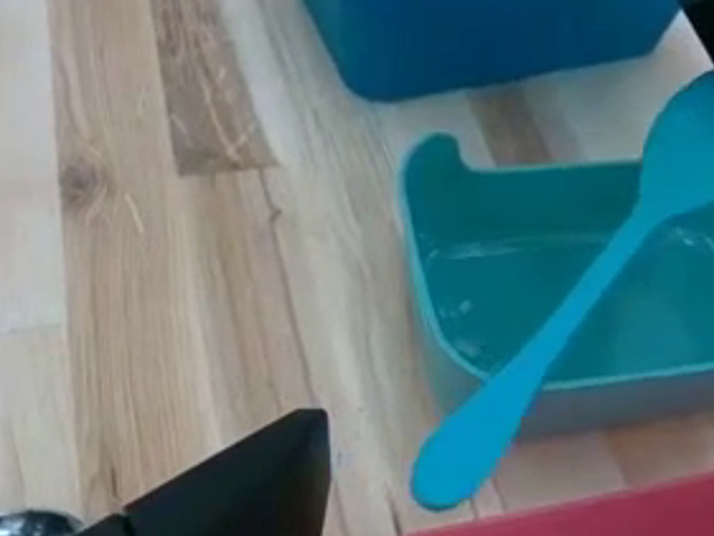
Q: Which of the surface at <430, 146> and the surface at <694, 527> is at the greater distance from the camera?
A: the surface at <430, 146>
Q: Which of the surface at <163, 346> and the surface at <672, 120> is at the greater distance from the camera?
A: the surface at <163, 346>
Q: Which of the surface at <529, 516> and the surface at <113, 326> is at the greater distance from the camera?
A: the surface at <113, 326>
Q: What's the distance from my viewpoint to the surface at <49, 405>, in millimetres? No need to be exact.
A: 286 mm
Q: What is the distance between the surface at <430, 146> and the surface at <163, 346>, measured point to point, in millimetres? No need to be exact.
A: 116 mm
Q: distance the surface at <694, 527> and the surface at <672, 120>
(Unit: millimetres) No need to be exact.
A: 130 mm
